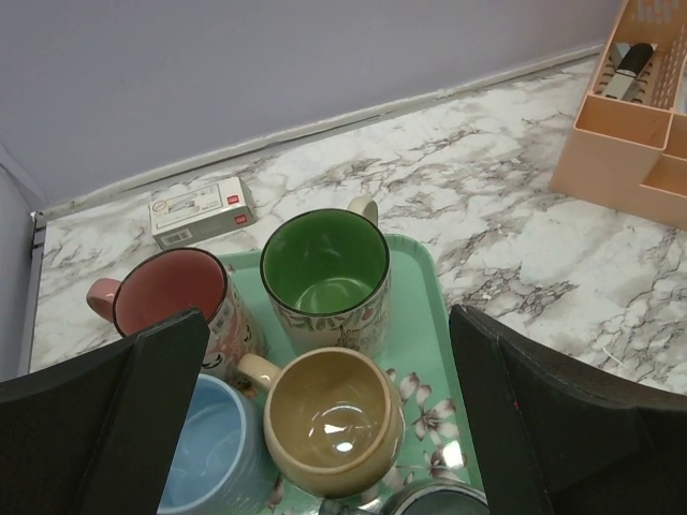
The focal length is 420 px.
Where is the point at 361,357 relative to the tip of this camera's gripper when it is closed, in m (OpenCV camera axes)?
(0.017, 0.048, 0.148)

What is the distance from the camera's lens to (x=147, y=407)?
10.5 cm

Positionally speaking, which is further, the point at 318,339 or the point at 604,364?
the point at 604,364

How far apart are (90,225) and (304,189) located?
0.276 meters

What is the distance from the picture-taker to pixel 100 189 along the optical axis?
57.7 cm

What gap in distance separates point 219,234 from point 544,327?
366 millimetres

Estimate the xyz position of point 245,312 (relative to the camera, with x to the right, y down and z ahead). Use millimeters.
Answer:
(-84, 41, 346)

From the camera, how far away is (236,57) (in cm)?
50.6

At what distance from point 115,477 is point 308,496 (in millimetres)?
278

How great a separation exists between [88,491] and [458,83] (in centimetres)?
67.0

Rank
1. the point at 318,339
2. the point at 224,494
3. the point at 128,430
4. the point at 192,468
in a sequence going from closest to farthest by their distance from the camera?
the point at 128,430 < the point at 224,494 < the point at 318,339 < the point at 192,468

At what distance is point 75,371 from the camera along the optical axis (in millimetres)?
86

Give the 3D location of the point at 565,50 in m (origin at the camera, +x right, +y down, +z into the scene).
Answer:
(0.336, -0.327, 0.642)

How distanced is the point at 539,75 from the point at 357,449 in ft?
1.915

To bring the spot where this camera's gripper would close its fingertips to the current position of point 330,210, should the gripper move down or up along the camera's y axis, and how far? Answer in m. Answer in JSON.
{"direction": "up", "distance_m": 0.062}

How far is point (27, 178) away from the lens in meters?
0.538

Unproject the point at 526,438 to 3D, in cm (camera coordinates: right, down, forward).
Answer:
(3.9, 3.8, 9.0)

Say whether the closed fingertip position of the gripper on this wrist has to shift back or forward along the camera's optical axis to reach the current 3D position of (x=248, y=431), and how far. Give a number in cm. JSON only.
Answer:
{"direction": "forward", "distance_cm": 13.3}

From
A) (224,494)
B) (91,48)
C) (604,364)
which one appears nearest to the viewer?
(224,494)

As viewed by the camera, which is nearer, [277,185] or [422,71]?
[277,185]

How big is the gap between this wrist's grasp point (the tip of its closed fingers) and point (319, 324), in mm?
159

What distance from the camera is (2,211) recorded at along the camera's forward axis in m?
0.504

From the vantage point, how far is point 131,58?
0.471 m

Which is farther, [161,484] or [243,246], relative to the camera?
[243,246]

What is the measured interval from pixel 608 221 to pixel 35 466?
0.524 metres

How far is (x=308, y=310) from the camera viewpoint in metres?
0.414

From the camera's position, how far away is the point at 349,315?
302 mm
